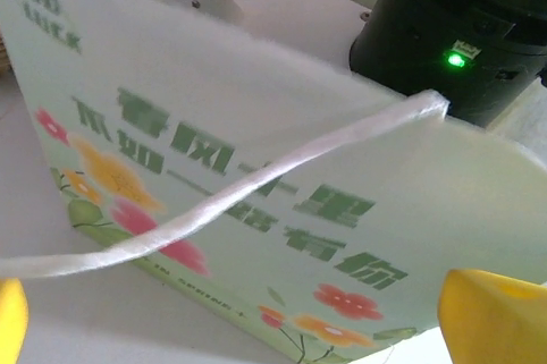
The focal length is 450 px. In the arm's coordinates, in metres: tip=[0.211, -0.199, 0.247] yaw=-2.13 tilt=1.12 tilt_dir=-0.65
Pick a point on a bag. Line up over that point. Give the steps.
Bag: at (314, 231)
Going straight down, the gripper lands: below the picture
Offset right in the picture ≈ 0.038 m
Offset up in the picture ≈ 0.038 m
Picture right, in the arm's axes = (cos(yaw), sin(yaw)) = (cos(-2.13), sin(-2.13)) = (-0.531, -0.848)
Picture up, in the arm's axes = (-sin(yaw), cos(yaw)) = (0.848, -0.531)
Move = offset right * picture right + offset up * picture up = 0.038 * (-0.531, -0.848) + 0.038 * (0.848, -0.531) = (0.012, -0.052) m
Goal = tip + move = (0.211, -0.199) + (0.012, -0.052) = (0.223, -0.251) m
Length of the move = sqrt(0.012^2 + (-0.052)^2) = 0.053 m
Lined up before the move (within 0.02 m)? 0.053 >= 0.02, so no
